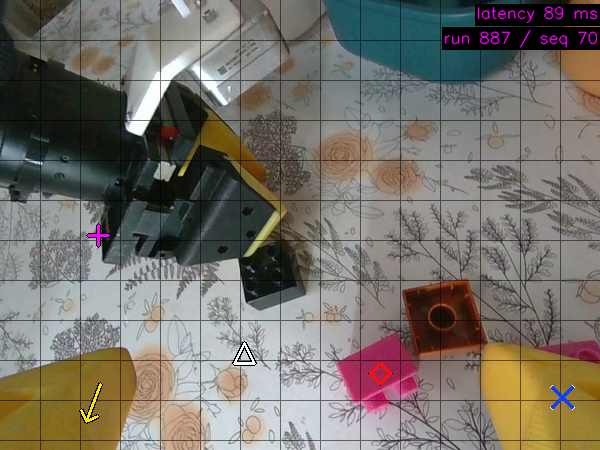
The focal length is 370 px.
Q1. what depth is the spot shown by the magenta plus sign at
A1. 291 mm

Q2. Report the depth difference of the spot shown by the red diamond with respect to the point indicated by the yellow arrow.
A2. 86 mm

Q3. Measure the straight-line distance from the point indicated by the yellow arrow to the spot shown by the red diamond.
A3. 119 mm

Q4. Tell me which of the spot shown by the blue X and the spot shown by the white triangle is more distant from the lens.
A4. The spot shown by the white triangle

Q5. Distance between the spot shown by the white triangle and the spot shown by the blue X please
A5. 176 mm

